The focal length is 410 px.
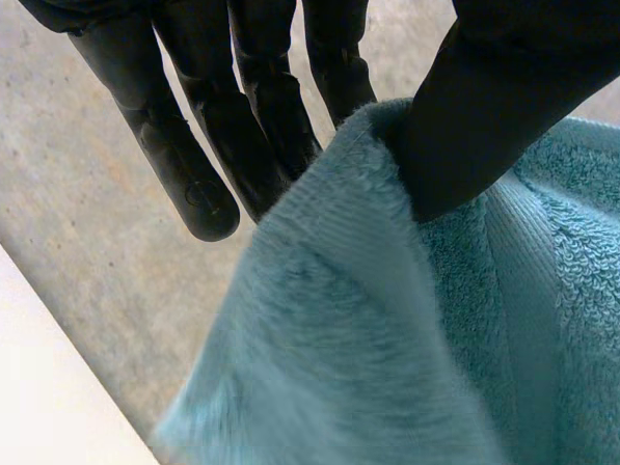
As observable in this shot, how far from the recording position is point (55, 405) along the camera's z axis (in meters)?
0.578

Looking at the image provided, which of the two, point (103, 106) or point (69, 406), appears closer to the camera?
point (69, 406)

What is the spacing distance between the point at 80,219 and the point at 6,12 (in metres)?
0.372

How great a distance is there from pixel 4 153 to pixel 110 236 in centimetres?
22.4

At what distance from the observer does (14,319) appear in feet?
2.099

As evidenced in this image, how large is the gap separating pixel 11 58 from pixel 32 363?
1.666 ft

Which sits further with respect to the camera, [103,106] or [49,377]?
[103,106]

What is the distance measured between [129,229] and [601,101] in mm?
936

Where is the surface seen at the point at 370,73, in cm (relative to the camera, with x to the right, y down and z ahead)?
(11.2, -29.7, 75.4)

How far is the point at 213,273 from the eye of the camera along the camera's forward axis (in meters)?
0.714

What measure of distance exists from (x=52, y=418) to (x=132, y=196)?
353 mm

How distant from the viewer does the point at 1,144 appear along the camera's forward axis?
695 mm

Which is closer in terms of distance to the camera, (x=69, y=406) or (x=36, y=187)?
(x=69, y=406)

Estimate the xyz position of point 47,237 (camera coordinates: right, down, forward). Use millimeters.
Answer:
(-445, 8, 695)

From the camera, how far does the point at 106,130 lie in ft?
2.323

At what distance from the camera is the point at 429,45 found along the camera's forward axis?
2.513 ft

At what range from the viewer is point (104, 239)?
0.702 m

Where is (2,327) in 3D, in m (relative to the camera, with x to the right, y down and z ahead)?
(-0.465, 0.144, 0.622)

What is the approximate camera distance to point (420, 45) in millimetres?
766

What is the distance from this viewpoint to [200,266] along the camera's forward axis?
2.340 feet

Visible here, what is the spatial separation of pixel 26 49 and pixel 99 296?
0.440 m
